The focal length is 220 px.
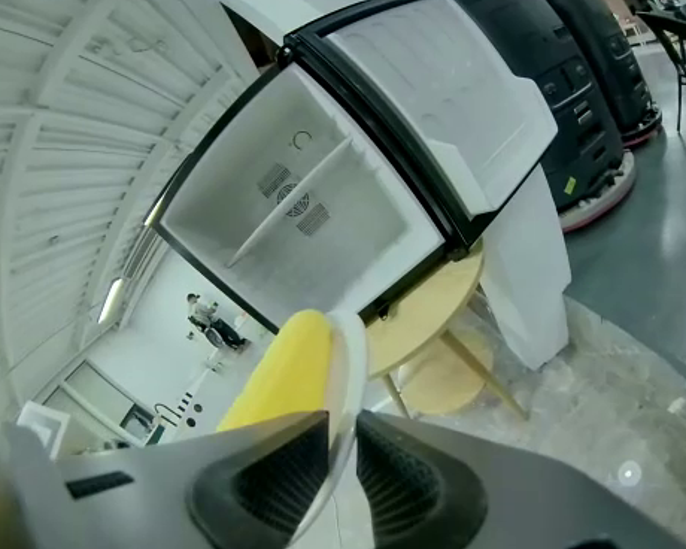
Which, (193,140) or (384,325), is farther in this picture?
(193,140)

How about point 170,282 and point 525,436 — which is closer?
point 525,436

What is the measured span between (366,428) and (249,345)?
4.473 m

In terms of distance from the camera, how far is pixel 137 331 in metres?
3.953

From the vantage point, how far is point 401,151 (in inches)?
13.47

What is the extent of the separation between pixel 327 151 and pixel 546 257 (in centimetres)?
68.1

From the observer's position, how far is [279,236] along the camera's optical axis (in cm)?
61.8

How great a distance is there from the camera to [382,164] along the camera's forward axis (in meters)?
0.396

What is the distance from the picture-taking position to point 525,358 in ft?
2.391

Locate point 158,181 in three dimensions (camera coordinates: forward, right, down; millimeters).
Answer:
(2587, -2536, -1378)

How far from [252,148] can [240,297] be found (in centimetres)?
35.8

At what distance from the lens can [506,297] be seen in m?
0.630

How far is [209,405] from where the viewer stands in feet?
7.175

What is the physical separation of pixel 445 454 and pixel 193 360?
5.716 meters

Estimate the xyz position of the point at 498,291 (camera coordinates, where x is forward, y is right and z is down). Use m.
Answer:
(0.662, 0.520, 0.044)

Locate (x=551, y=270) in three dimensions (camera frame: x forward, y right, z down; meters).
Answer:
(0.547, 0.635, -0.033)

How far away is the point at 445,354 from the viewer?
0.789 meters

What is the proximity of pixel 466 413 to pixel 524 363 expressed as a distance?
0.339 metres

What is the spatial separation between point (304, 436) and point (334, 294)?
0.540m

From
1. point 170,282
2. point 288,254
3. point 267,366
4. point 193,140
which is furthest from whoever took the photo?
point 170,282

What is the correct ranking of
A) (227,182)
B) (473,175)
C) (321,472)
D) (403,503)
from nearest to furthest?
(403,503) < (321,472) < (473,175) < (227,182)

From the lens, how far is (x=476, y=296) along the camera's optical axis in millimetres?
940

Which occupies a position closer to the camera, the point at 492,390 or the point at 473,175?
the point at 473,175
